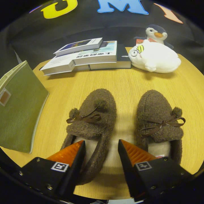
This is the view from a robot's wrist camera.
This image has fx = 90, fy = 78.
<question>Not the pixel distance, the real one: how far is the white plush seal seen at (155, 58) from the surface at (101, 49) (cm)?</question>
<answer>about 21.7cm</answer>
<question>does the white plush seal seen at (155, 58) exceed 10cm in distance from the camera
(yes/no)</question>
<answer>yes</answer>
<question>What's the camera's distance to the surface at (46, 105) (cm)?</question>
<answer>about 28.4cm</answer>
